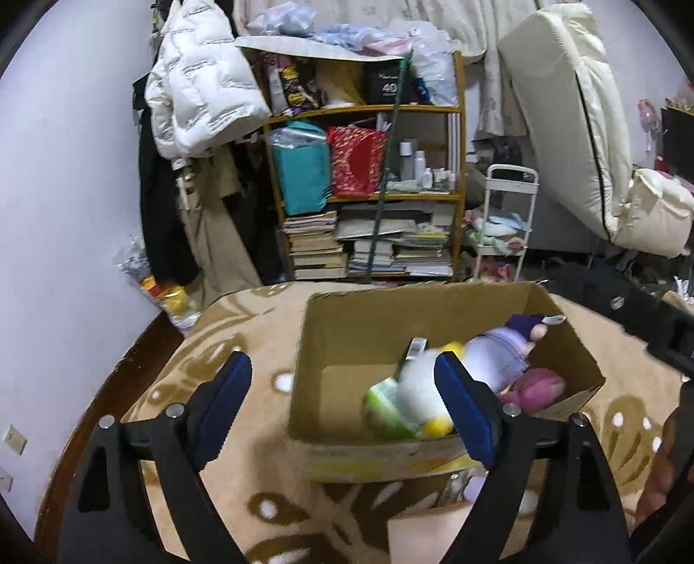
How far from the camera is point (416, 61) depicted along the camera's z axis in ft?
2.099

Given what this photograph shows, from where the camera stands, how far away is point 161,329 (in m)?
1.008

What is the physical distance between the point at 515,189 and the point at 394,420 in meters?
0.801

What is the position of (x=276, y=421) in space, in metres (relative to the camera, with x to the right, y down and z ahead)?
(-0.070, 0.145, 0.249)

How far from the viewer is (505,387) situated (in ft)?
0.580

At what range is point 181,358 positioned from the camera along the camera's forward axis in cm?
34.2

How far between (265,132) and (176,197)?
0.375m

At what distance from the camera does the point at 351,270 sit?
1068 millimetres

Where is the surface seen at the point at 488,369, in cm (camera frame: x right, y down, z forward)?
(11.5, 6.9, 18.2)

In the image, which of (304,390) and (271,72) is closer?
(304,390)

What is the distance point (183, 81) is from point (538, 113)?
1.108m

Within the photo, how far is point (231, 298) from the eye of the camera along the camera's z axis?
477 mm

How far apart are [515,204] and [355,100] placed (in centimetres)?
79.4

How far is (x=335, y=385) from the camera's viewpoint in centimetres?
27.9

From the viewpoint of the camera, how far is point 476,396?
75mm

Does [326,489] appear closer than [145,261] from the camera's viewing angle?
Yes

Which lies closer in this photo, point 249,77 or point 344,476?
point 344,476

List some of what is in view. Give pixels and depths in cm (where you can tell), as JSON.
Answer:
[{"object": "purple hat", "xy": [524, 323], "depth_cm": 20.8}, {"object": "beige patterned blanket", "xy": [226, 347]}, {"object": "magenta plush bear", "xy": [536, 388], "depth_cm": 15.9}, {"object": "open brown cardboard box", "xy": [347, 339], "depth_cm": 27.4}]
